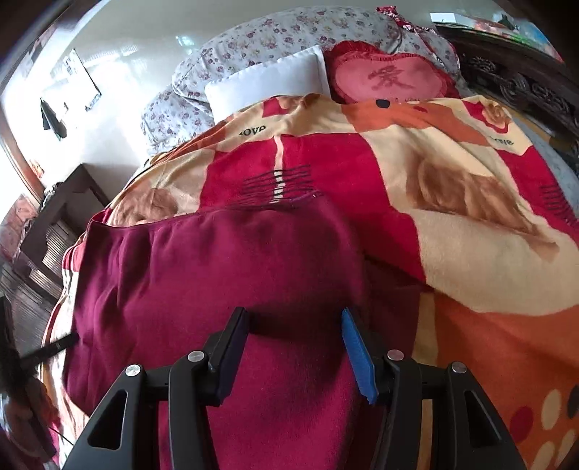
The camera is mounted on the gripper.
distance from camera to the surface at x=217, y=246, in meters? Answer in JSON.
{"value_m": 0.157}

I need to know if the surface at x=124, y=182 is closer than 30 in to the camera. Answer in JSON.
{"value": false}

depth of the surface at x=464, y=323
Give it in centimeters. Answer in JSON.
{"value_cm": 11.9}

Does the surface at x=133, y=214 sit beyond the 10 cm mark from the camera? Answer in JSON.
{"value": true}

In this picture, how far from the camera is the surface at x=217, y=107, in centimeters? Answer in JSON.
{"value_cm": 58.3}

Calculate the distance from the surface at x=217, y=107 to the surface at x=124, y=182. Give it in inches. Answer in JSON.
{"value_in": 48.4}

